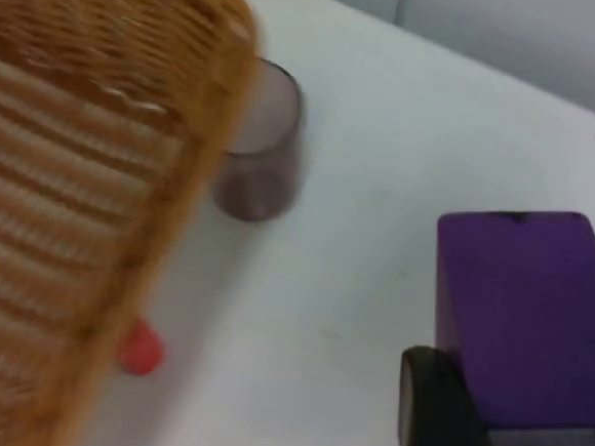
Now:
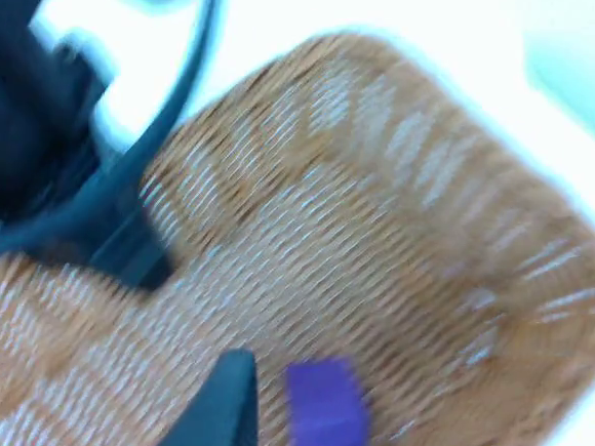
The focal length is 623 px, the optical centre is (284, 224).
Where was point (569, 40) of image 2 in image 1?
out of view
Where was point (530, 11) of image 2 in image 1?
out of view
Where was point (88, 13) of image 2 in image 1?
out of view
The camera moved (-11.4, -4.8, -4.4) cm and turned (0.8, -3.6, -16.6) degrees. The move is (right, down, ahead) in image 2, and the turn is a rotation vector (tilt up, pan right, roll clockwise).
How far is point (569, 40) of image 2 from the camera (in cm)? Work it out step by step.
In image 1: out of view, so can't triangulate
Depth ≈ 56.6 cm
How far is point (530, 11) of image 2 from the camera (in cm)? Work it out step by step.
In image 1: out of view, so can't triangulate
Depth ≈ 58.1 cm
